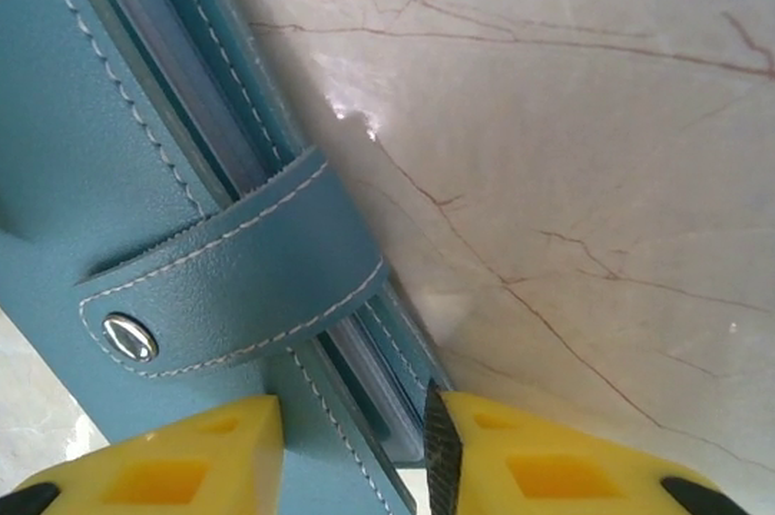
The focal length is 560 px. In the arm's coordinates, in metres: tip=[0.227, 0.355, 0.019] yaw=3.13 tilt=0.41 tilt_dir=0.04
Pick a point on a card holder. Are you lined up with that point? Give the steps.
Card holder: pixel (36, 122)
Spot straight below the gripper: (356, 421)
Offset right in the picture ≈ -0.043 m
Offset up in the picture ≈ 0.050 m
Picture right, in the arm's axes = (cos(yaw), sin(yaw)) = (cos(3.13), sin(3.13)) = (-1.000, 0.012)
Picture up, in the arm's axes = (-sin(yaw), cos(yaw)) = (-0.012, -1.000)
Move = offset right × picture right + offset up × picture up = -0.043 × (-1.000, 0.012) + 0.050 × (-0.012, -1.000) = (0.042, -0.051) m
Target = tip + move = (0.227, 0.355) + (0.042, -0.051) = (0.269, 0.304) m
Distance to move = √(0.042² + (-0.051)²) = 0.066 m
Lined up (within 0.02 m)? 0.066 ≥ 0.02, so no
